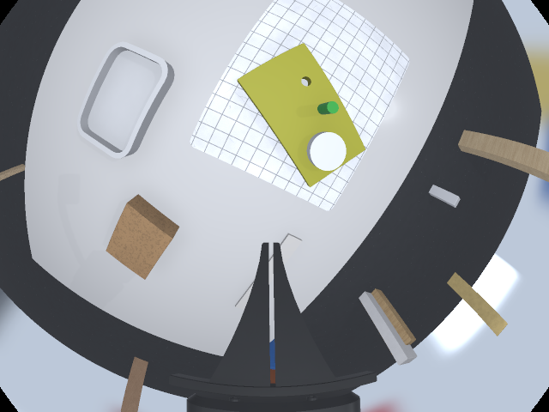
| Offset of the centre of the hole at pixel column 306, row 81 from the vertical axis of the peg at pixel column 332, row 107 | 4.0 cm |
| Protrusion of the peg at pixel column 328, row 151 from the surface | 1.4 cm |
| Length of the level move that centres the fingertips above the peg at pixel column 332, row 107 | 12.7 cm |
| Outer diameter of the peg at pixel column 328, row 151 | 4.8 cm |
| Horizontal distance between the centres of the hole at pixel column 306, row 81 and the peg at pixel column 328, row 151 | 9.1 cm |
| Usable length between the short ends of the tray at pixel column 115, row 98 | 12.3 cm |
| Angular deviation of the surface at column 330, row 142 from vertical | 90° |
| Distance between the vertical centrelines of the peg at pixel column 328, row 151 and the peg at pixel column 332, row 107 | 5.3 cm |
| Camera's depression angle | 67° |
